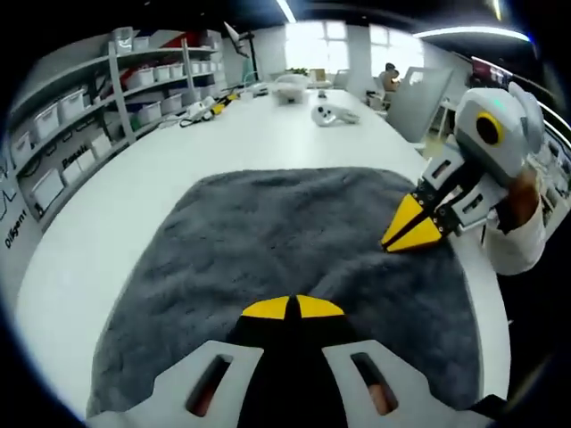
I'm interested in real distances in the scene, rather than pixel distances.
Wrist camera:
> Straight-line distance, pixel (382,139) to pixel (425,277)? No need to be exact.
332 mm
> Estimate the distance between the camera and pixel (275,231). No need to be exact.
177 mm
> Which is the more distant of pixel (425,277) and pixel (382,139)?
pixel (382,139)
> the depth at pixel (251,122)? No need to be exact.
526 mm
